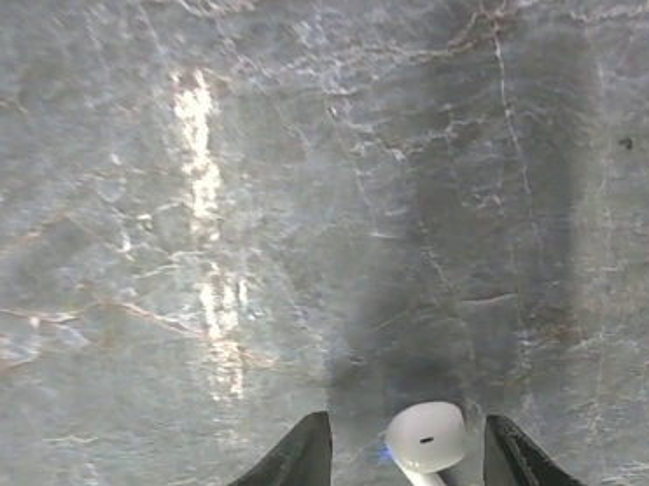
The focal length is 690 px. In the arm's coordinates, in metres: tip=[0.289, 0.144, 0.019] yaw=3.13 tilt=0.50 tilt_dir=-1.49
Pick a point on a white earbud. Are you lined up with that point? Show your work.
White earbud: at (425, 437)
Where the gripper would land: (407, 430)
Error right in the picture ~ 0.004 m
Error up in the picture ~ -0.001 m
Picture right, in the arm's axes = (cos(yaw), sin(yaw)) = (cos(3.13), sin(3.13)) = (-1.000, 0.012)
Picture up, in the arm's axes = (-sin(yaw), cos(yaw)) = (-0.012, -1.000)
Move = error right * picture right + error up * picture up = 0.004 * (-1.000, 0.012) + (-0.001) * (-0.012, -1.000) = (-0.004, 0.001) m
New position = tip + move = (0.289, 0.144) + (-0.004, 0.001) = (0.285, 0.145) m
Distance to move = sqrt((-0.004)**2 + 0.001**2) = 0.004 m
Lined up (within 0.02 m)? 0.004 < 0.02, so yes
